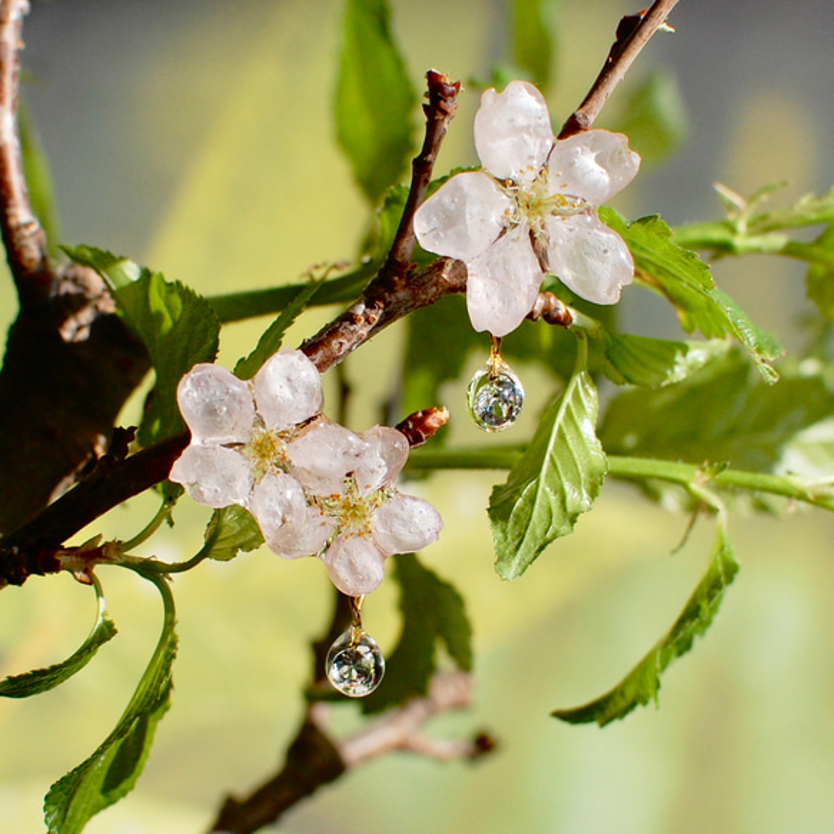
| the pink tinted petal @ [502, 283] width (real) | 7 mm. |
| the pink tinted petal @ [502, 283] actual length | 10 mm. |
| the green leaf @ [119, 743] range from camera | 148 mm. |
| the blossom cluster @ [299, 469] z-depth | 139 mm. |
| the blossom cluster @ [299, 469] longest visible dimension | 27 mm. |
| the thin stem @ [424, 162] tip-to-tip length | 19 mm. |
